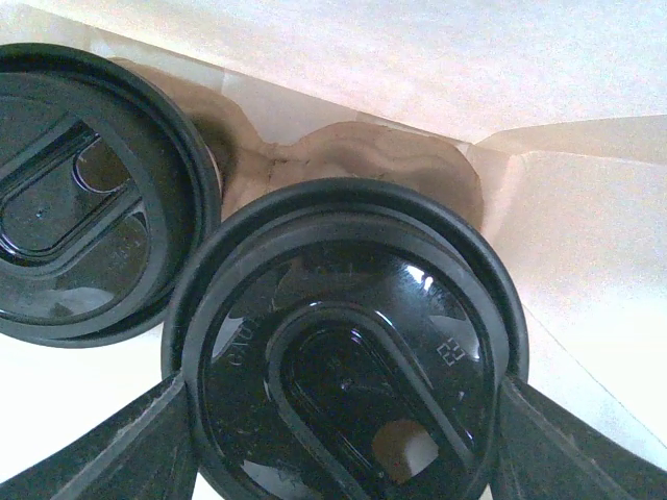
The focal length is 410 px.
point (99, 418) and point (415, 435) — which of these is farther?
point (99, 418)

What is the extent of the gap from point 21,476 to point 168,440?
0.03 metres

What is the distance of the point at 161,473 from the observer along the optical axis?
8.0cm

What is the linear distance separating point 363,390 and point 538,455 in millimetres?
35

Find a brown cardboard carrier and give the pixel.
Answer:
[359, 156]

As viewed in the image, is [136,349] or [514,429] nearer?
[514,429]

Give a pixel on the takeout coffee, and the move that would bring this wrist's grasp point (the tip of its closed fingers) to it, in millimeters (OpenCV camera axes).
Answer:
[345, 313], offset (1, -20, -8)

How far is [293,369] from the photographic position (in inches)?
3.56

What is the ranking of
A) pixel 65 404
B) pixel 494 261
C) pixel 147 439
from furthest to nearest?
pixel 65 404
pixel 494 261
pixel 147 439

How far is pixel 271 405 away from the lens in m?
0.09

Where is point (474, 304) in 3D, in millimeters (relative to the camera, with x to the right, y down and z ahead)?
(31, 11, 87)

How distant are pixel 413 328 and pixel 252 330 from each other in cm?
3.5

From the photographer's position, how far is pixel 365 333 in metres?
0.09

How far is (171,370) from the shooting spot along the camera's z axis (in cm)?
9.7

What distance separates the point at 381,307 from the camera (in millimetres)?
89

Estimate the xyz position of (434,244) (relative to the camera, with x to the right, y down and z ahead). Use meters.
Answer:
(0.022, -0.002, 0.087)

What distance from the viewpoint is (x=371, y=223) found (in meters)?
0.09

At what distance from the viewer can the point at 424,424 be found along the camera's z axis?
0.290 feet
